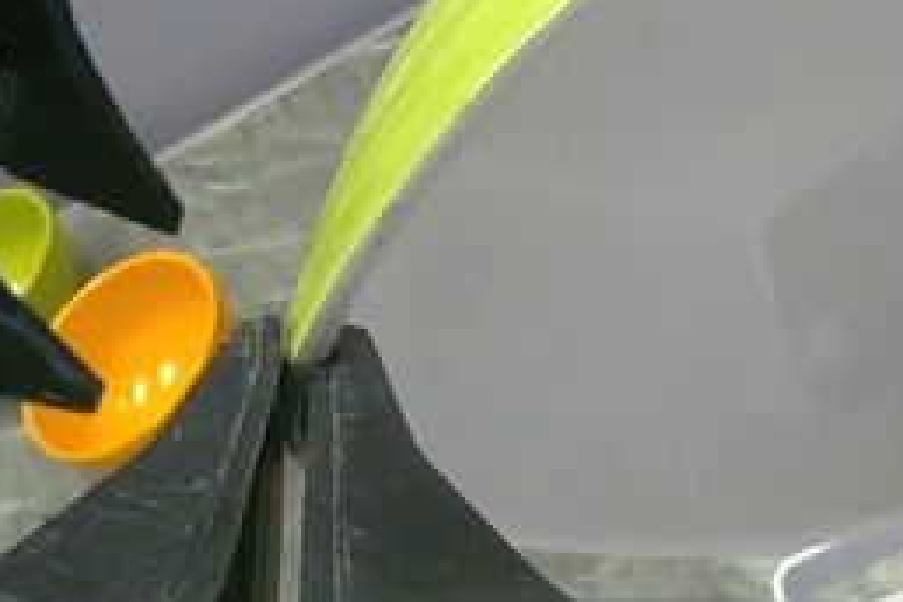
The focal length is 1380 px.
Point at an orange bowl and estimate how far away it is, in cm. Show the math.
Position in the image: (152, 320)
Edges: (56, 460), (184, 255)
Size in pixels = sqrt((184 - 56)^2 + (460 - 255)^2) = 242 px
Physical size ≈ 11.2 cm
Distance from the camera = focal length * physical size / size in pixels = 1380 * 11.2 / 242 = 63.9 cm
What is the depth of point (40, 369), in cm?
42.5
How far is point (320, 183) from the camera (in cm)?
73.1
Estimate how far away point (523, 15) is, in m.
0.12
